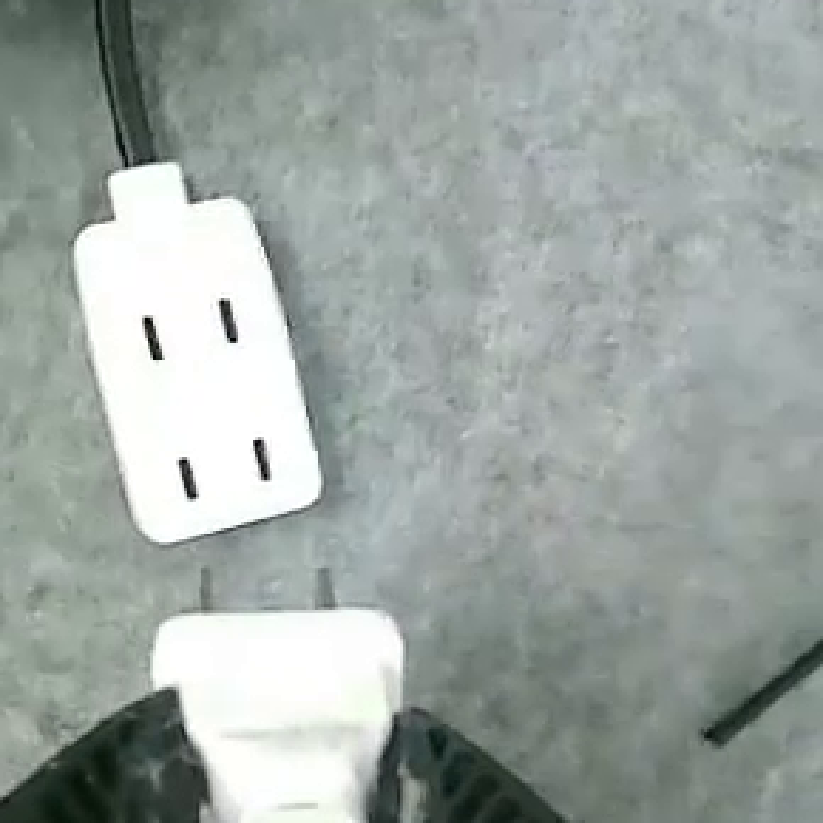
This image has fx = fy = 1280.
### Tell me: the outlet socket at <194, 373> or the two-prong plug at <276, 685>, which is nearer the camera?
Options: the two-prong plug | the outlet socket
the two-prong plug

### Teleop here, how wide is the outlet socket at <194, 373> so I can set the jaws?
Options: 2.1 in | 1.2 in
1.2 in

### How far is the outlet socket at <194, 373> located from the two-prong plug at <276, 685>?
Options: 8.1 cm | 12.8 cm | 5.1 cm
8.1 cm

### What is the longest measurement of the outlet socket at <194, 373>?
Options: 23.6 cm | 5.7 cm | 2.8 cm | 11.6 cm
5.7 cm

